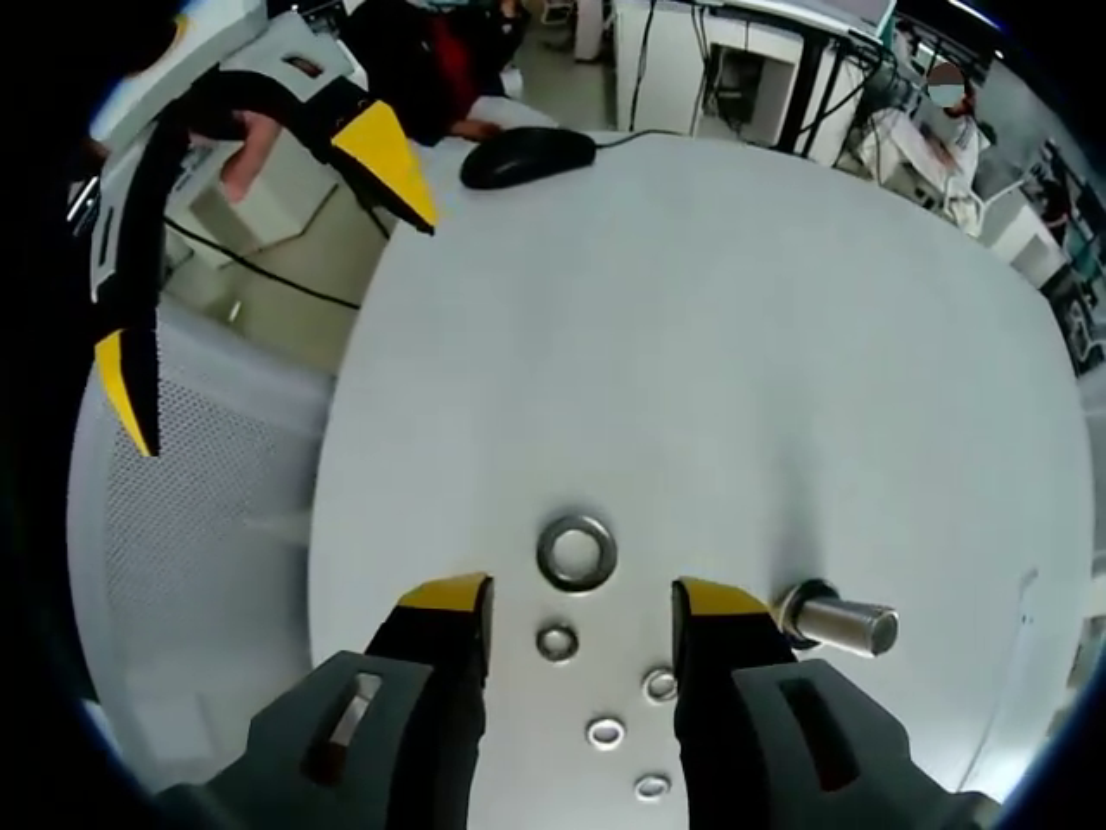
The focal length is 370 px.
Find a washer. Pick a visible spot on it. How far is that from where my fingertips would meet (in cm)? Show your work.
Where the fingertips would meet: at (578, 589), depth ~ 12.5 cm
Washer: at (562, 528), depth ~ 15.9 cm
Forward = object depth - fingertip depth = 15.9 - 12.5 = 3.4 cm
Right of the fingertips ~ -0.6 cm
Down from the fingertips ~ -1.4 cm
Straight-line distance = sqrt(forward**2 + right**2 + down**2) = sqrt(3.4**2 + (-0.6)**2 + (-1.4)**2) = 3.7 cm
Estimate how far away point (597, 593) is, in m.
0.149
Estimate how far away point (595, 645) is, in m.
0.141
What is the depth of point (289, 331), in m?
1.055
